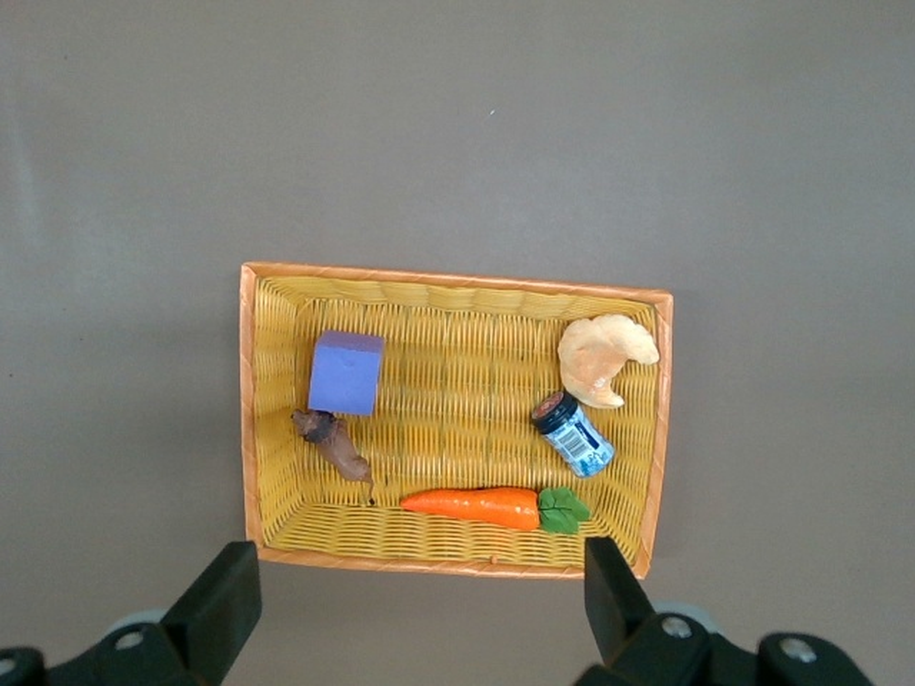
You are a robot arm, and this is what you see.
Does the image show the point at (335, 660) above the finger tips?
No.

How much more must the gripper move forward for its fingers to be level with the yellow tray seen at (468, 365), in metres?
About 0.406 m.

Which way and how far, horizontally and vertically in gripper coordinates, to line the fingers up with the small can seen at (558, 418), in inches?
4.3 in to the right, then 2.1 in down.

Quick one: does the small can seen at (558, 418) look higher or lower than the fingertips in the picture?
Higher.

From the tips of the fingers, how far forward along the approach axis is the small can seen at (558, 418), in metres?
About 0.367 m.

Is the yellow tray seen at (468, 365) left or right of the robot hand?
Right.

